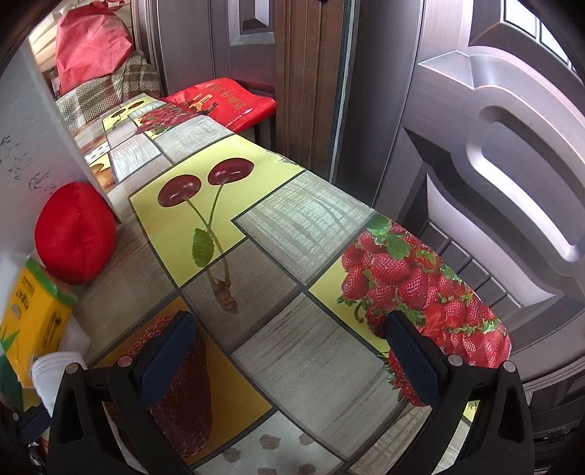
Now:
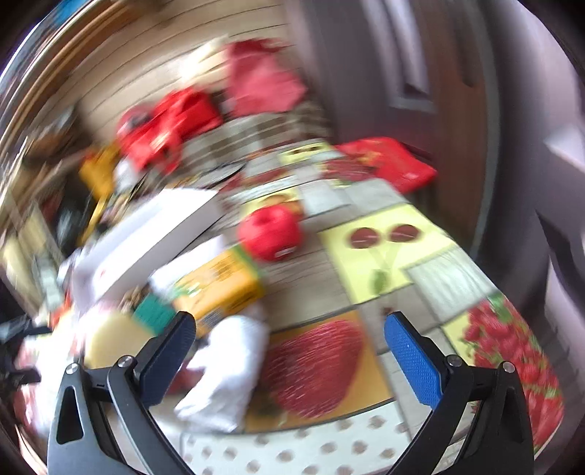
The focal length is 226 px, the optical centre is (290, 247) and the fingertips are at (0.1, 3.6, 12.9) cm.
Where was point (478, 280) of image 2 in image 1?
[344, 206]
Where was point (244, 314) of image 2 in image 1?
[63, 347]
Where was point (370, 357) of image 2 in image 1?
[222, 358]
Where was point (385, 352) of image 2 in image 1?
[238, 346]
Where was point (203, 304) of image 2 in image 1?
[22, 350]
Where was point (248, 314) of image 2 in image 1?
[67, 344]
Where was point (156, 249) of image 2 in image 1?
out of view
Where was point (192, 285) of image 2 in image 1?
[7, 333]
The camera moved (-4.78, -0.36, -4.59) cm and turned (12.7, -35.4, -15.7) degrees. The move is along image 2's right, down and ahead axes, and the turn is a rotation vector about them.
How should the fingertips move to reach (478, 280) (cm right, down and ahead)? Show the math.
In image 1: (344, 206)
Lens distortion: too large to triangulate
Depth ≈ 14.3 cm
Right of the camera ≈ 16.3 cm
Down from the camera ≈ 2.9 cm
From the fingertips = (right, down, depth) − fingertips = (16.3, 2.9, 14.3) − (0.1, 3.6, 12.9) = (16.2, -0.7, 1.4) cm
Between the fingers? no
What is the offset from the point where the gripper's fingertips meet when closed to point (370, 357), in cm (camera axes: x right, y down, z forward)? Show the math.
In image 1: (222, 358)
Lens distortion: too large to triangulate
Depth ≈ 13.7 cm
Right of the camera ≈ 5.6 cm
Down from the camera ≈ 7.7 cm
From the fingertips = (right, down, depth) − fingertips = (5.6, 7.7, 13.7) − (0.1, 3.6, 12.9) = (5.5, 4.1, 0.8) cm
Between the fingers? no
